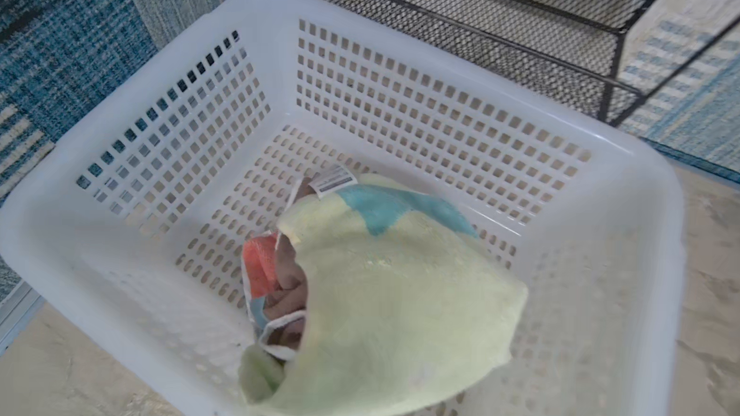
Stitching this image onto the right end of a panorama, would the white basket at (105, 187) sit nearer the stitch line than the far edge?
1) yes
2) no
1

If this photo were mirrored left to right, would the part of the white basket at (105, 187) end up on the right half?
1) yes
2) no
1

